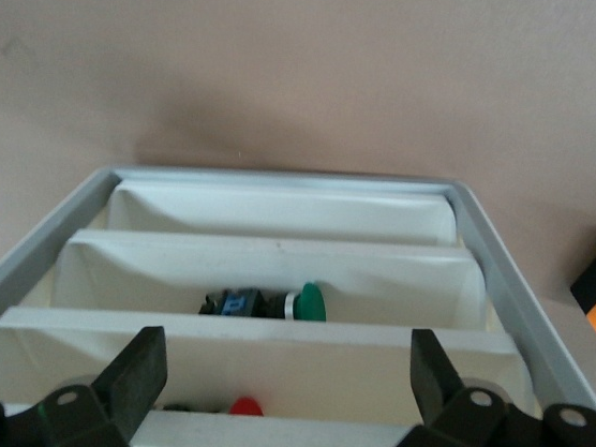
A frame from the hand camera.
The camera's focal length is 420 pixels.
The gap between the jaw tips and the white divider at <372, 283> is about 0.108 meters.
